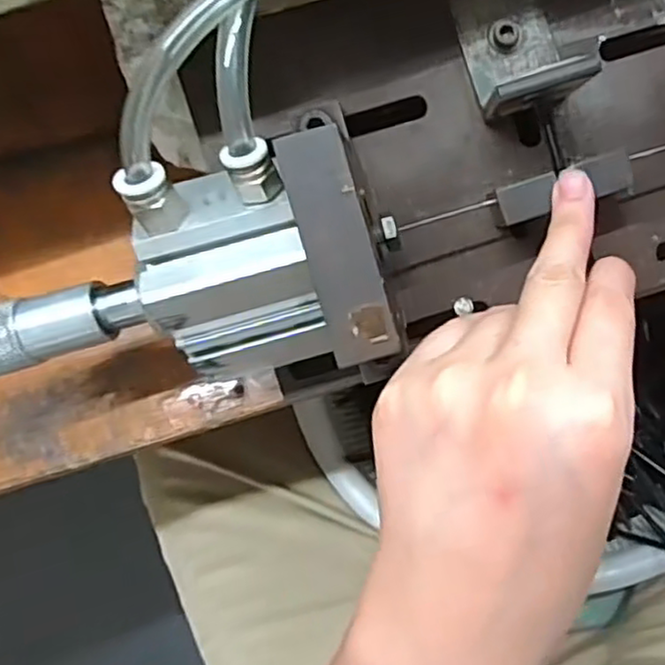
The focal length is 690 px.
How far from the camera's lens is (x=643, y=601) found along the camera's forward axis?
1.395 feet

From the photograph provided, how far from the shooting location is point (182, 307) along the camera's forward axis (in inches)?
8.81

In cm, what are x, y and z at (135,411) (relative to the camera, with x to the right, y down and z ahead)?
(-7.8, 3.1, 31.8)

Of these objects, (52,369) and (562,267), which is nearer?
(562,267)

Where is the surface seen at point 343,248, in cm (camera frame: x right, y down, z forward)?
(0.6, -2.6, 20.4)

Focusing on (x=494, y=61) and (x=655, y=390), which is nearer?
(x=494, y=61)

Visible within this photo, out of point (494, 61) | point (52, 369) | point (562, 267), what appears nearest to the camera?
point (562, 267)

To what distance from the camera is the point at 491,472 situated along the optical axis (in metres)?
0.173

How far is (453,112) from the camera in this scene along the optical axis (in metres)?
0.260

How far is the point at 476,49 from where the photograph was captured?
0.819 ft

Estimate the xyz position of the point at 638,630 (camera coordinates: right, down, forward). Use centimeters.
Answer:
(18.6, 17.6, 40.2)

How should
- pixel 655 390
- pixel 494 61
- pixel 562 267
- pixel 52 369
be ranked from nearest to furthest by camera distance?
1. pixel 562 267
2. pixel 494 61
3. pixel 52 369
4. pixel 655 390

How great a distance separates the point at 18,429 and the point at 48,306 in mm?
98

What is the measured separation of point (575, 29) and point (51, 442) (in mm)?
275

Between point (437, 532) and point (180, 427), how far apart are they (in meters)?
0.159

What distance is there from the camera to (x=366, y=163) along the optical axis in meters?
0.266

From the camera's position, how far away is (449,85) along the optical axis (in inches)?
10.16

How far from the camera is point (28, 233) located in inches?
13.61

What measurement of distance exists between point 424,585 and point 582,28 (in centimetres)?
21.0

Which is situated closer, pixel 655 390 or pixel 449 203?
pixel 449 203

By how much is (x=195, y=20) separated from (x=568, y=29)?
146mm

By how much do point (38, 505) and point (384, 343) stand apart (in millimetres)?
1061

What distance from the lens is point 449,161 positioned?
10.37 inches
